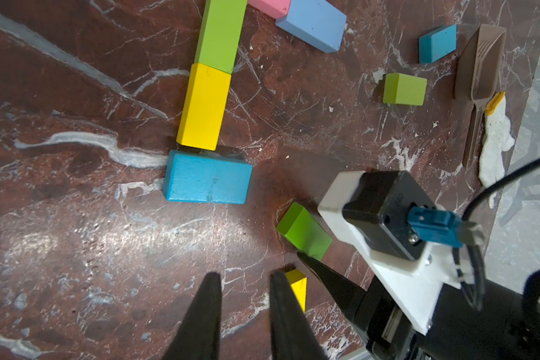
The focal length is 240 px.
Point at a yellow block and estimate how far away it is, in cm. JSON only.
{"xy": [204, 106], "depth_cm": 15.9}
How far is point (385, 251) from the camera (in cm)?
12.4
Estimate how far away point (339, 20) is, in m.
0.203
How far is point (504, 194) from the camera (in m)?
0.626
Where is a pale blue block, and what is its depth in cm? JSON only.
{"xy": [311, 18], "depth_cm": 18.9}
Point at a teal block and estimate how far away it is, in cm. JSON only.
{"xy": [208, 177], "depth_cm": 16.7}
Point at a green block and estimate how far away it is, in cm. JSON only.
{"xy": [221, 24], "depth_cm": 15.6}
